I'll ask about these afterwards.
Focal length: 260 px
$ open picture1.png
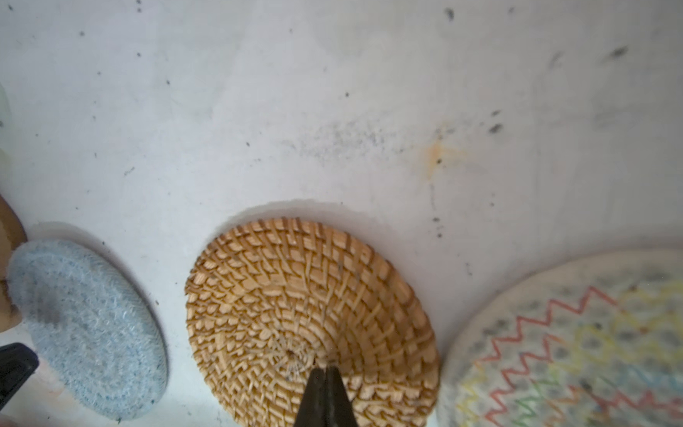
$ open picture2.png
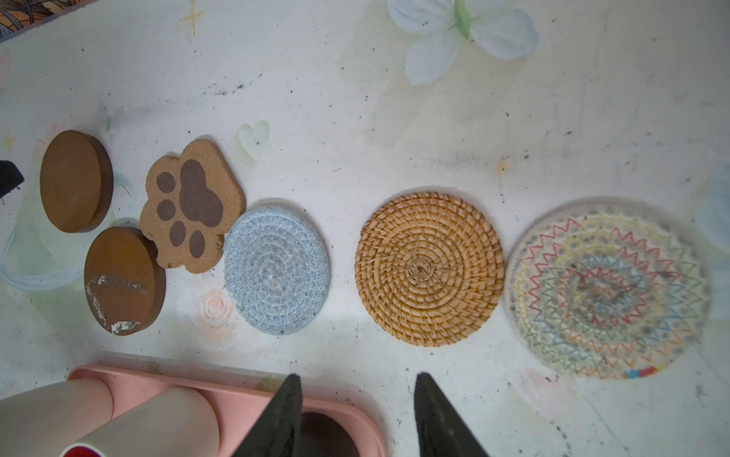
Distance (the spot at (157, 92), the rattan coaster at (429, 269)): 319 mm
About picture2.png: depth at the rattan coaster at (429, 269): 190 mm
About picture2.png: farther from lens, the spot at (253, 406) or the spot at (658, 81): The spot at (253, 406)
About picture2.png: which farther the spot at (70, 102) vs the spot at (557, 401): The spot at (70, 102)
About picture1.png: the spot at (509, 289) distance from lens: 81 mm
